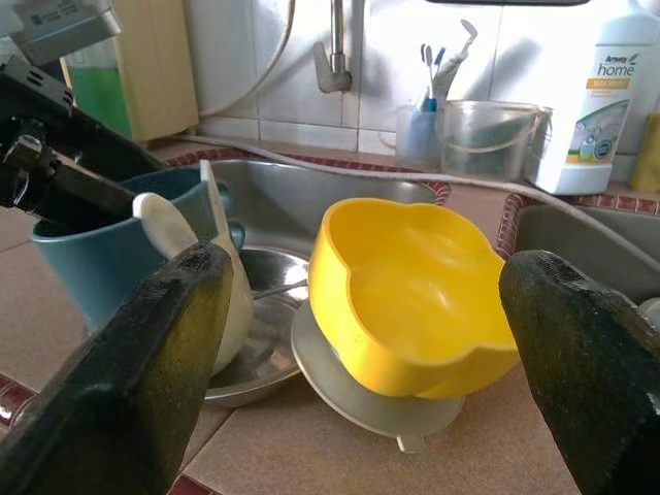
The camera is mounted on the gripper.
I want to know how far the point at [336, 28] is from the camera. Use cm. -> In camera coordinates, the point at [336, 28] has a depth of 58.2 cm.
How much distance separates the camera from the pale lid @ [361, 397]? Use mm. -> The pale lid @ [361, 397] has a depth from the camera of 172 mm.
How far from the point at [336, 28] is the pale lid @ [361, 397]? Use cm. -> The point at [336, 28] lies at a distance from the pale lid @ [361, 397] of about 55.0 cm.
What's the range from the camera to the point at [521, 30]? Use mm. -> The distance from the camera to the point at [521, 30] is 516 mm.
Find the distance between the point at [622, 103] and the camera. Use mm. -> From the viewpoint of this photo, the point at [622, 103] is 437 mm away.
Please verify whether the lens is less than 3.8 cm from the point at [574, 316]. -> nope
